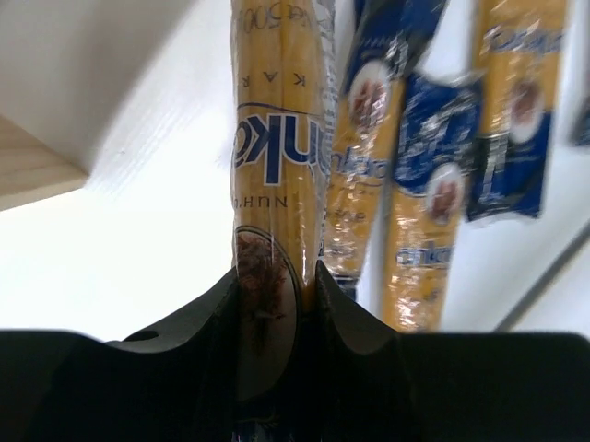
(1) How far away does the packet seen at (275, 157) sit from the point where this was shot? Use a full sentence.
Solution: The packet seen at (275, 157) sits 12.7 cm from the camera.
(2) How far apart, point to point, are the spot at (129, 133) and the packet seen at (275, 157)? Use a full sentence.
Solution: The real-world distance between the spot at (129, 133) and the packet seen at (275, 157) is approximately 24.4 cm.
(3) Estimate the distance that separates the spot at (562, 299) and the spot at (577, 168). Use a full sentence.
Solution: Between the spot at (562, 299) and the spot at (577, 168), the distance is 14.4 cm.
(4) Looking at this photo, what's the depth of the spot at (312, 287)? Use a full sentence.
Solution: Looking through the camera, the spot at (312, 287) is about 12.4 cm away.
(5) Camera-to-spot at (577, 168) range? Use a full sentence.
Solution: The z-distance from the camera to the spot at (577, 168) is 36.6 cm.
